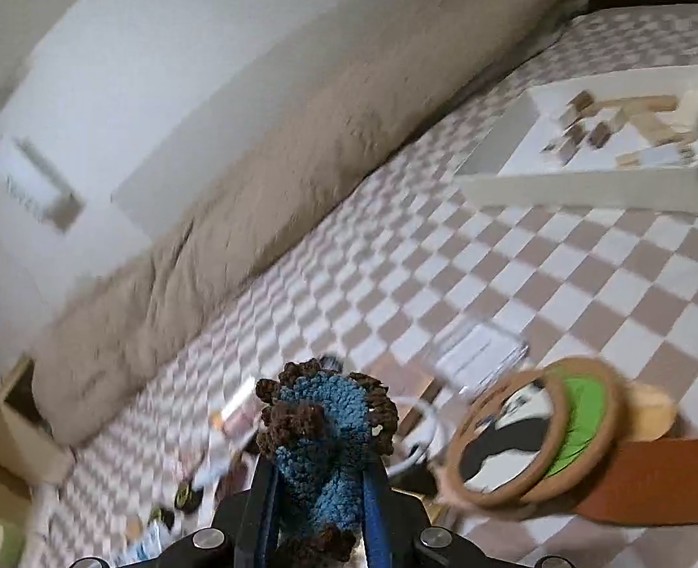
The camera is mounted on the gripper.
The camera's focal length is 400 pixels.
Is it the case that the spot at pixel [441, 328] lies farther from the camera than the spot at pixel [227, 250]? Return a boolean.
false
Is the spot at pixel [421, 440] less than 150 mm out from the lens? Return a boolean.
false
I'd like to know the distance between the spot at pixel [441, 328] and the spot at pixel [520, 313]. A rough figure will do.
84 mm
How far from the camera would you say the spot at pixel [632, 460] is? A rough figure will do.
155 mm
